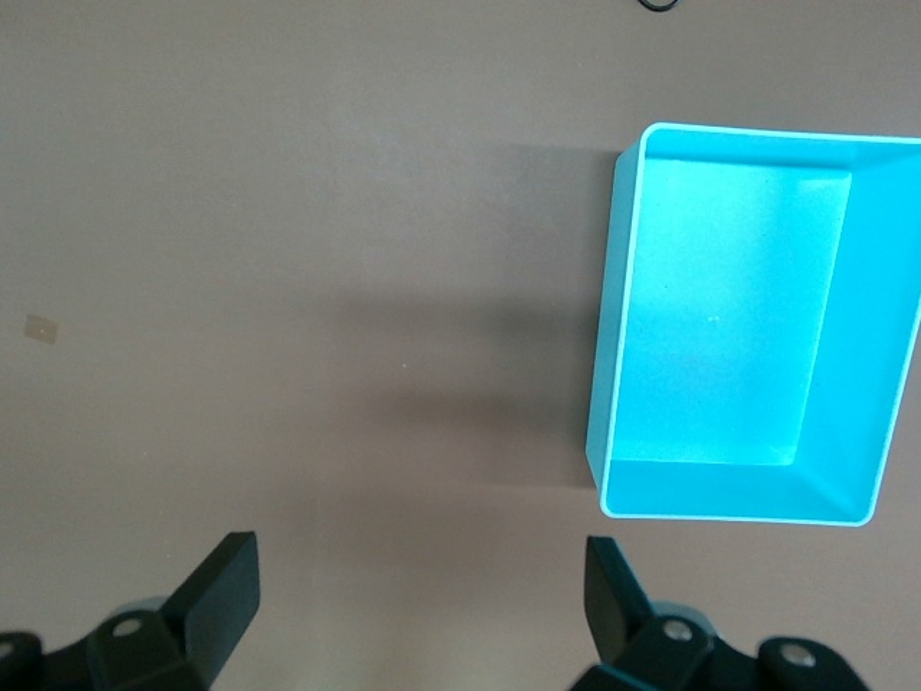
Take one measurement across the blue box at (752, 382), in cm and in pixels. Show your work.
Real span ≈ 31.8 cm
Endpoints: (744, 520), (768, 132)
Span in the image = √((768 − 744)² + (520 − 132)²) = 389 px
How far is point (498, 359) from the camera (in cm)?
54.9
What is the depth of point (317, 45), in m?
0.49
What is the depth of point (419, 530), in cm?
58.7
